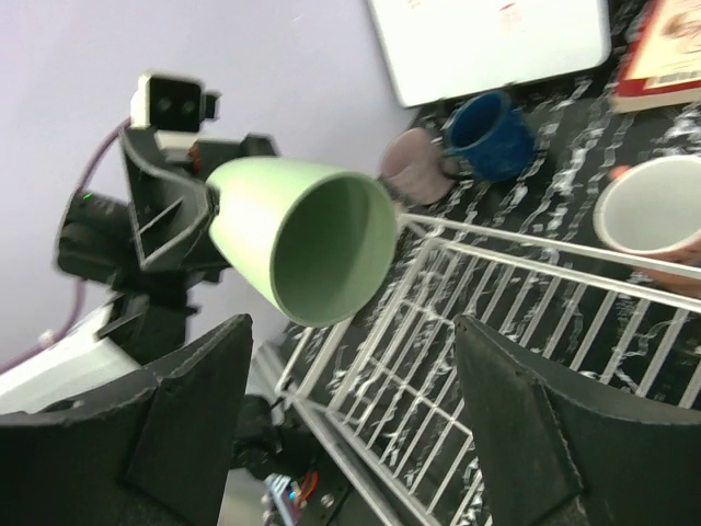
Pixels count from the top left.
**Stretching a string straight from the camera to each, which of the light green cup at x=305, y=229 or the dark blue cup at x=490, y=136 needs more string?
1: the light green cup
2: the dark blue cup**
2

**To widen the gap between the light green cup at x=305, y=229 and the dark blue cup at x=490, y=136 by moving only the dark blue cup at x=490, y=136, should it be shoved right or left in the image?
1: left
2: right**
2

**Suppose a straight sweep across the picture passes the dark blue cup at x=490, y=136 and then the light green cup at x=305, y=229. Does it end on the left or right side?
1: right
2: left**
2

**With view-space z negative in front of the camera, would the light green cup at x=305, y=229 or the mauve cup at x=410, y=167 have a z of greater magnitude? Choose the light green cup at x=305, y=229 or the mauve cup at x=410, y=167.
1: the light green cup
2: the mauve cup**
2

